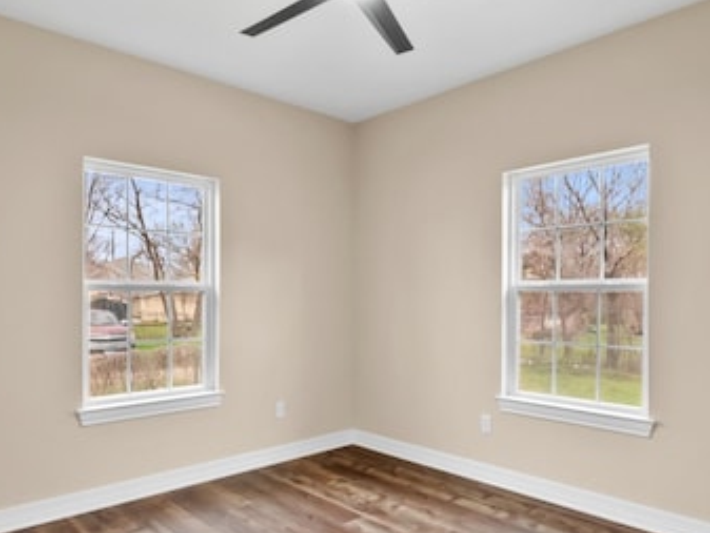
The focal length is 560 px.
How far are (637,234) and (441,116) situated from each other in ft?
5.34

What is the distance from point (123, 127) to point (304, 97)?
1.37 meters

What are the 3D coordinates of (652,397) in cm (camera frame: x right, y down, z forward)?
(158, 71, 299)

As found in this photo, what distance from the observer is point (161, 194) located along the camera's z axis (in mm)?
3685

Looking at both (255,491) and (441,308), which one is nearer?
(255,491)

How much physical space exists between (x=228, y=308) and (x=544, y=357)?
214 cm

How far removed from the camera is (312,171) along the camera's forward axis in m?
4.49

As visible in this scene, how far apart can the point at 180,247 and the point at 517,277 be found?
2255 mm

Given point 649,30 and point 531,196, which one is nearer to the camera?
point 649,30

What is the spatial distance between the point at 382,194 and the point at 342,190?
14.5 inches

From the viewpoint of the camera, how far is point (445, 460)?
3907 mm

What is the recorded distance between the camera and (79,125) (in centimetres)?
325

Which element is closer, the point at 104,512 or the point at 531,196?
the point at 104,512

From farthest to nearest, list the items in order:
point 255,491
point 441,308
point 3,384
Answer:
point 441,308 > point 255,491 > point 3,384

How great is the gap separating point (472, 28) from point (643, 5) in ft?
2.78

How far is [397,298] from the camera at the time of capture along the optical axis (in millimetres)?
4364

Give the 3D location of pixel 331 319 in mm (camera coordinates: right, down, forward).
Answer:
(-198, 446, 4555)

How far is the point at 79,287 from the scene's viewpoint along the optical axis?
3.19 meters

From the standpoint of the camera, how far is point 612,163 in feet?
10.8

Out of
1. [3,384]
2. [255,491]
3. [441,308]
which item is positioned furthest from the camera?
[441,308]

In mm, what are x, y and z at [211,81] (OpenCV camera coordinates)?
(-987, -1252, 3896)

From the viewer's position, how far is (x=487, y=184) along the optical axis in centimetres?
383

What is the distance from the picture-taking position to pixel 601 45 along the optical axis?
3303mm
